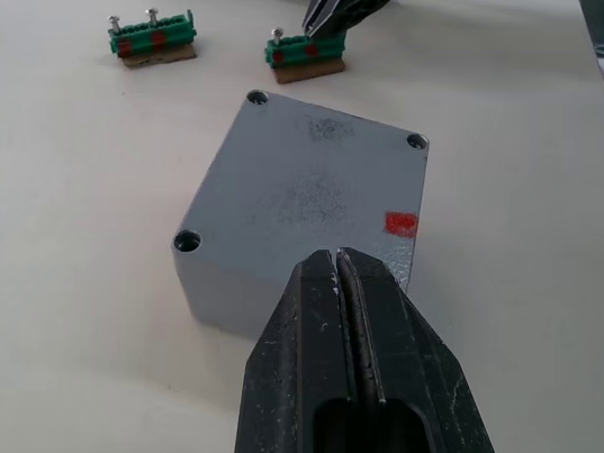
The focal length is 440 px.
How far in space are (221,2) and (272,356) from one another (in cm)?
28.5

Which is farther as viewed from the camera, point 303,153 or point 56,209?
point 56,209

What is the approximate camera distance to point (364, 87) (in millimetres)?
265

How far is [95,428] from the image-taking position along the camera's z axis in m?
0.145

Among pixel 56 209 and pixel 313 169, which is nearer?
pixel 313 169

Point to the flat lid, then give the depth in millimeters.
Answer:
[291, 179], 145 millimeters

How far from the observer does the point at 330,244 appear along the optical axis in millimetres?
132

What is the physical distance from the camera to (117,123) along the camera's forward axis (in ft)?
0.733

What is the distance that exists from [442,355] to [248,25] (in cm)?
26.7

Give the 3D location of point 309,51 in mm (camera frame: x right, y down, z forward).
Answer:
(4, -98, 248)

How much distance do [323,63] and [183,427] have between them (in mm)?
206

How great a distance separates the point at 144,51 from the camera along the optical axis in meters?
0.244

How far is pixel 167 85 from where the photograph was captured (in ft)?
0.798

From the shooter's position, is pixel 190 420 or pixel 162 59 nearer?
pixel 190 420

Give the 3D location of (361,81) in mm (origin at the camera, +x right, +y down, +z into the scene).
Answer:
(36, -87, 267)

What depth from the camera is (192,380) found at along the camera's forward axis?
0.158 m

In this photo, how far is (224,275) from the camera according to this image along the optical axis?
0.129 m

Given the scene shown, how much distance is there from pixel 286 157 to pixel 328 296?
84 mm
